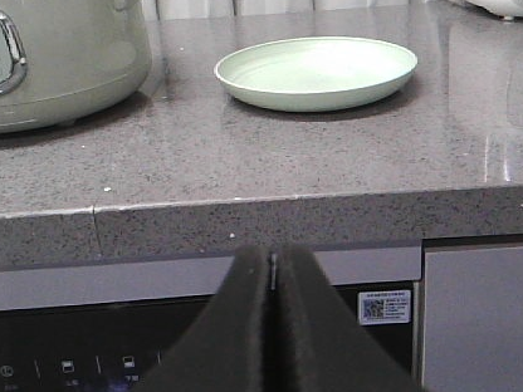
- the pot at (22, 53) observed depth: 50.1 cm
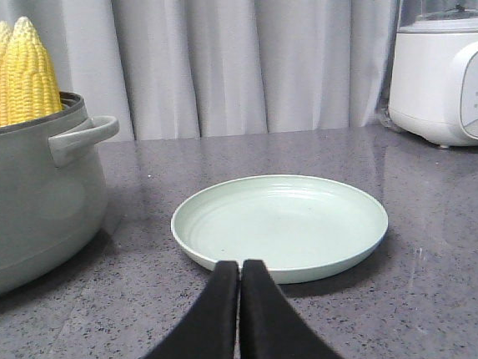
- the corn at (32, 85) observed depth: 38.4 cm
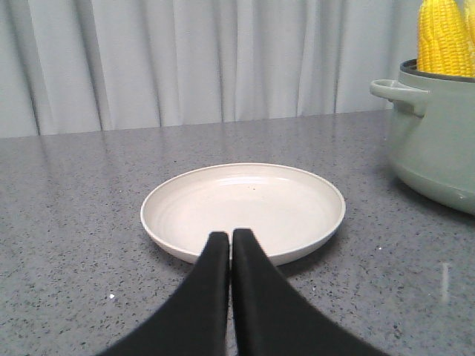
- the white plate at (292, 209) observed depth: 38.4 cm
